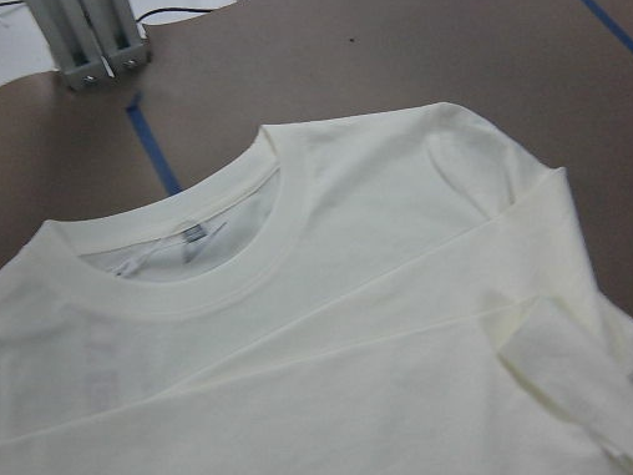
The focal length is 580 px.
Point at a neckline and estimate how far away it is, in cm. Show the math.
Location: (59, 243)
Endpoints: (64, 294), (306, 188)
Apparent size = sqrt((306 - 64)^2 + (294 - 188)^2) = 264 px
True size ≈ 17.4 cm
Depth = focal length * true size / apparent size = 580 * 17.4 / 264 = 38.2 cm
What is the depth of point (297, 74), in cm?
46.1
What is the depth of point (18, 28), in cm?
59.7
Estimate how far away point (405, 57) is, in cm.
47.4
